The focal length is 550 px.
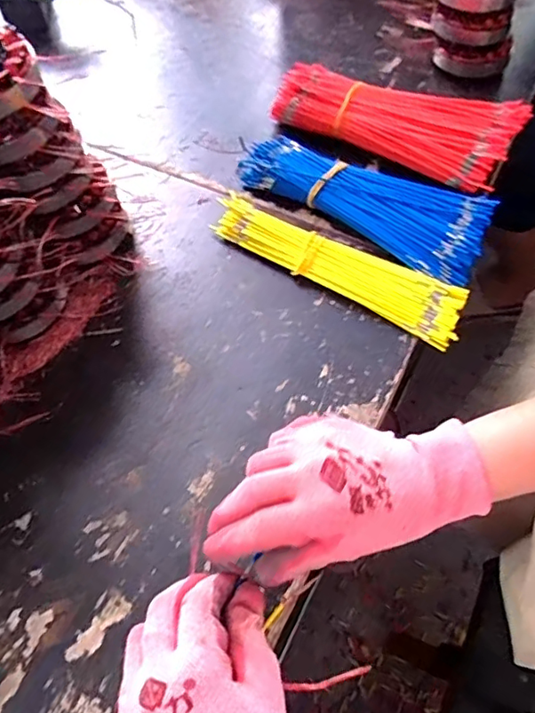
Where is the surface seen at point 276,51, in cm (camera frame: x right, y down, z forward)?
(1.2, -39.6, 70.8)

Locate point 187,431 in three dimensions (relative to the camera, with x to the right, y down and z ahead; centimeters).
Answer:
(-6.2, 5.8, 43.2)

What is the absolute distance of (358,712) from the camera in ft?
2.614

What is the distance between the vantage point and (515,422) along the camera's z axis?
13.52 inches

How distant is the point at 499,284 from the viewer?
1.052 m

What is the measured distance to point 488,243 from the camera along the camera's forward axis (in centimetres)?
100.6

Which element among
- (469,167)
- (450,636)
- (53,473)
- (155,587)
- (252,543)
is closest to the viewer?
(252,543)

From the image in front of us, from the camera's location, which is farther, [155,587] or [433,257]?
[433,257]

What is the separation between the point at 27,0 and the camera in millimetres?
703

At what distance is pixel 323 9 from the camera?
2.443 feet

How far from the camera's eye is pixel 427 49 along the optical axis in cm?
64.1

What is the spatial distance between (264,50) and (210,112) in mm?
149

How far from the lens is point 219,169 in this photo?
0.580 m

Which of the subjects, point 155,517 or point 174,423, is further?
point 174,423

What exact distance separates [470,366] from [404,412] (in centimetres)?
15.8

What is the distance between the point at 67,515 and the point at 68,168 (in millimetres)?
263

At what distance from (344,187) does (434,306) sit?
5.79 inches

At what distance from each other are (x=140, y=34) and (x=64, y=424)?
58.3 centimetres

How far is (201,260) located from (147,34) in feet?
1.394

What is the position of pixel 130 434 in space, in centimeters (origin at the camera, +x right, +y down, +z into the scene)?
(-10.7, 6.1, 43.6)

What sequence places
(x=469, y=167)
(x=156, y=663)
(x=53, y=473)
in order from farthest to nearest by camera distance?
(x=469, y=167), (x=53, y=473), (x=156, y=663)

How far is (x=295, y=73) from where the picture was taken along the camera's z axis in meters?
0.581

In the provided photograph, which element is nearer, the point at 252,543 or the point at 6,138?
the point at 252,543
